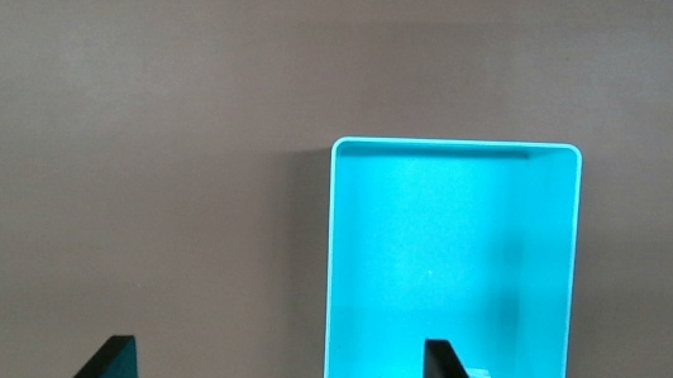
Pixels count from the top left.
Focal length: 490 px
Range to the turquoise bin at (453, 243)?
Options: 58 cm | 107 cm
58 cm

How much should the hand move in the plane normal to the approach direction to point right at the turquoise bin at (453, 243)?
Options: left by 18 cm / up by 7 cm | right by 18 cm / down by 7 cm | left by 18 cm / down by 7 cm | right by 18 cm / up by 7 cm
right by 18 cm / down by 7 cm

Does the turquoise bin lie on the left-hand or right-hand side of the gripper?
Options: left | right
right

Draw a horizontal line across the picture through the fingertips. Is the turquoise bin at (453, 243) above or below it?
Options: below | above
above

